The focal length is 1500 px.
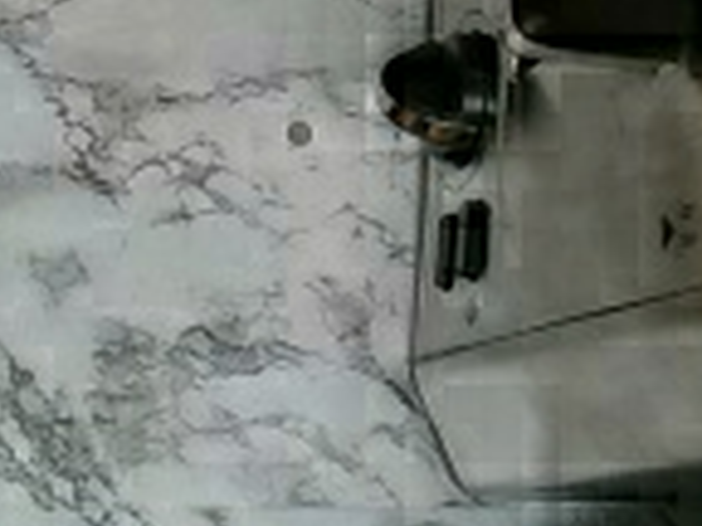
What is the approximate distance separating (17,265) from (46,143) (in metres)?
0.028

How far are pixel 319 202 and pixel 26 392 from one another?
79 mm

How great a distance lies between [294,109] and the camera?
0.357 meters

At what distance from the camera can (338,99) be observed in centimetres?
36.0

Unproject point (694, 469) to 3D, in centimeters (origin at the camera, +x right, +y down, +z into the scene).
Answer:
(5.4, 3.2, 23.8)

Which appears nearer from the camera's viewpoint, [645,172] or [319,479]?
[645,172]

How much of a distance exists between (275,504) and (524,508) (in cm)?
5.9

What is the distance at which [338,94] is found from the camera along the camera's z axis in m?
0.360

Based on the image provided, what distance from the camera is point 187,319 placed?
34.3 cm

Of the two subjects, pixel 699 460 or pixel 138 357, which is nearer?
pixel 699 460

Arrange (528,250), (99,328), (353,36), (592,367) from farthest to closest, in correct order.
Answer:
(353,36) > (99,328) > (528,250) > (592,367)

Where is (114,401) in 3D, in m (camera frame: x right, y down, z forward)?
(-0.052, 0.030, 0.337)

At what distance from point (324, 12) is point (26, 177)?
8.1cm

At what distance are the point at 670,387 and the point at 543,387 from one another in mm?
42

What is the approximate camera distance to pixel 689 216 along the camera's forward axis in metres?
0.217

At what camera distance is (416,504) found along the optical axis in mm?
351

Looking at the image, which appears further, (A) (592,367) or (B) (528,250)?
(B) (528,250)

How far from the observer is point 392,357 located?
35.4cm

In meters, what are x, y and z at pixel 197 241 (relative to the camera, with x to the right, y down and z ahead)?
(-0.035, -0.005, 0.346)

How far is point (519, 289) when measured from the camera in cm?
27.4

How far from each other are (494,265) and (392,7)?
10.3cm

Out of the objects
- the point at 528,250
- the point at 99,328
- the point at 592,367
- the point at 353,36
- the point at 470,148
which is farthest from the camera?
the point at 353,36

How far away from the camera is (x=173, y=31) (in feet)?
1.153
